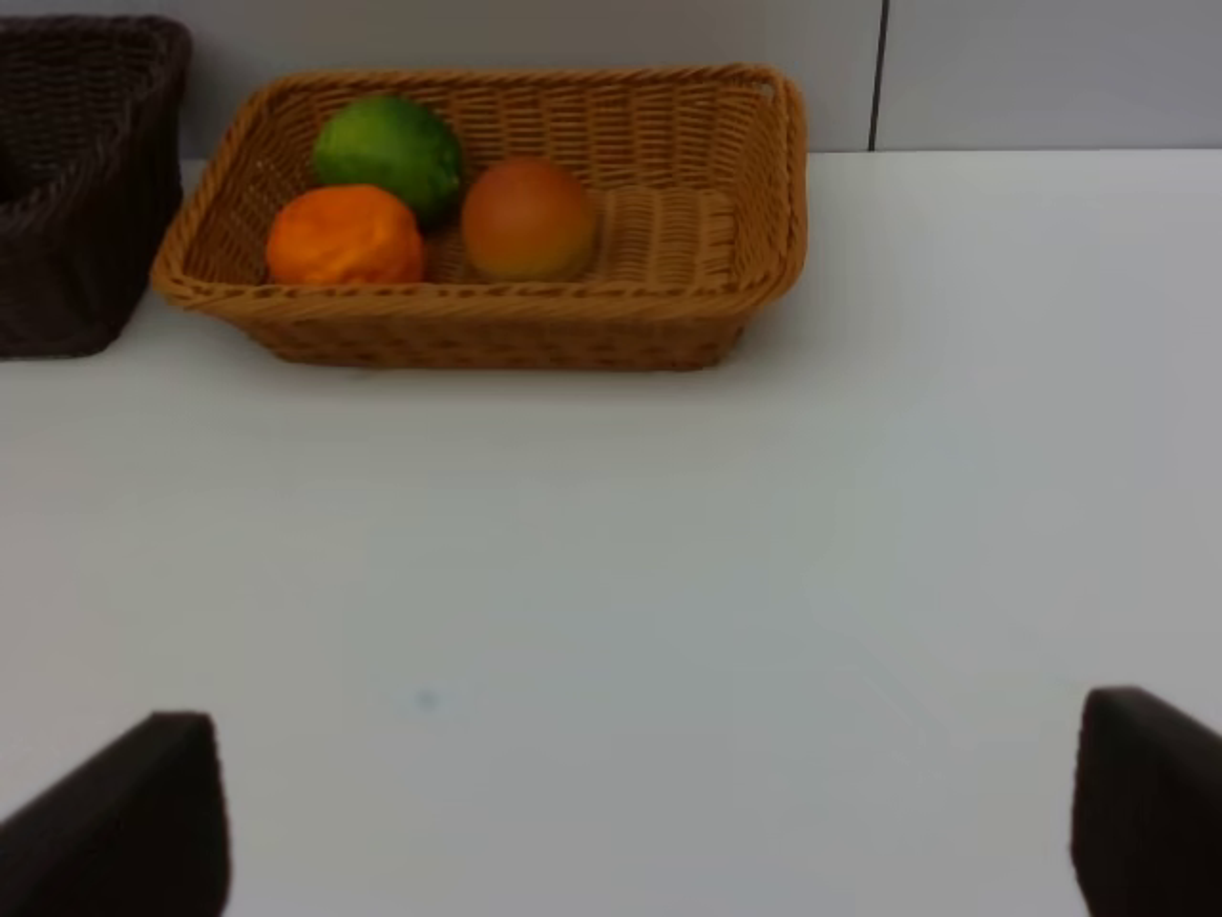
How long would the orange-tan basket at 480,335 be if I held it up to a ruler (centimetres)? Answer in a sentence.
The estimated length of the orange-tan basket at 480,335 is 29 centimetres.
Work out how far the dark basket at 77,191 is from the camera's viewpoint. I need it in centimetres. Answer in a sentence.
From where the picture was taken, the dark basket at 77,191 is about 52 centimetres away.
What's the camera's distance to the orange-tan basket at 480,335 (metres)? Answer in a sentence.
The depth of the orange-tan basket at 480,335 is 0.53 metres.
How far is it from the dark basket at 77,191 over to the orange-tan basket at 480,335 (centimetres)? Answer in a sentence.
A straight line from the dark basket at 77,191 to the orange-tan basket at 480,335 would be 19 centimetres long.
